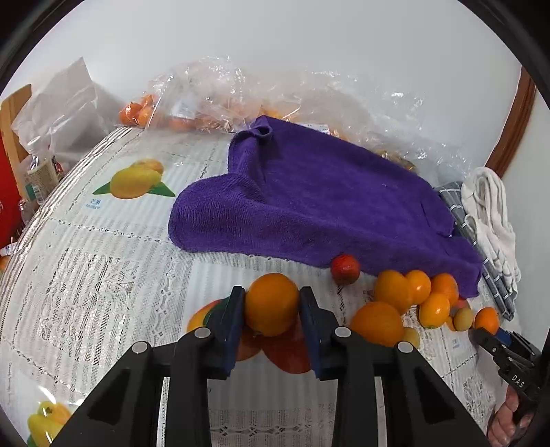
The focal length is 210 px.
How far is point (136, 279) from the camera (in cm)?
11.6
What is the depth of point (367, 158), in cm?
29.4
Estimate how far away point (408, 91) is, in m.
0.295
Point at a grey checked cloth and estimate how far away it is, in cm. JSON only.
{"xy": [449, 191], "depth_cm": 32.3}
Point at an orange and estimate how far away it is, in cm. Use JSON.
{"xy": [272, 297], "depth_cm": 10.4}
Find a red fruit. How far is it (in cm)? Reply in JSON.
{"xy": [344, 266], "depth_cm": 14.4}
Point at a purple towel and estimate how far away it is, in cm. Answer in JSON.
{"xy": [302, 194], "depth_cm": 21.0}
